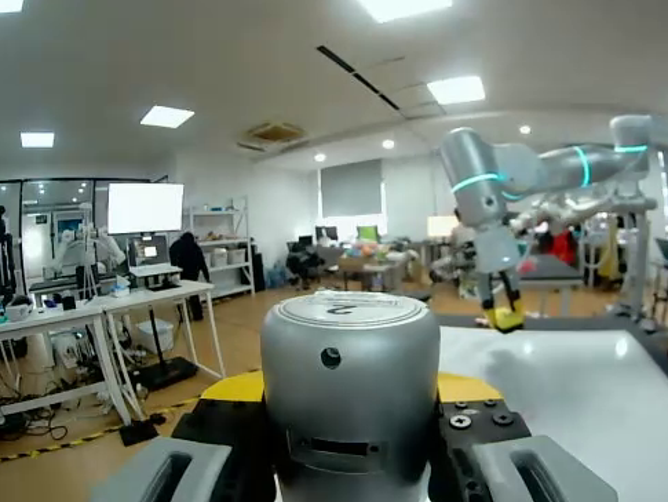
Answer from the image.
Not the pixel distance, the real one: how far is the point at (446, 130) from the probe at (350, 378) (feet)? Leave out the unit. 15.3
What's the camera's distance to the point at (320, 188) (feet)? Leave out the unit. 19.3
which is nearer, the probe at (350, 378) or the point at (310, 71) probe at (350, 378)
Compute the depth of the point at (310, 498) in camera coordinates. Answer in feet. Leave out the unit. 0.2
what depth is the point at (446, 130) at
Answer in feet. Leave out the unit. 13.0
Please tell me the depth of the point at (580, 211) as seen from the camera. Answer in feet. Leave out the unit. 3.8
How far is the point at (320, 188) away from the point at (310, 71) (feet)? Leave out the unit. 11.3
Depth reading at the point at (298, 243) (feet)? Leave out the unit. 18.9
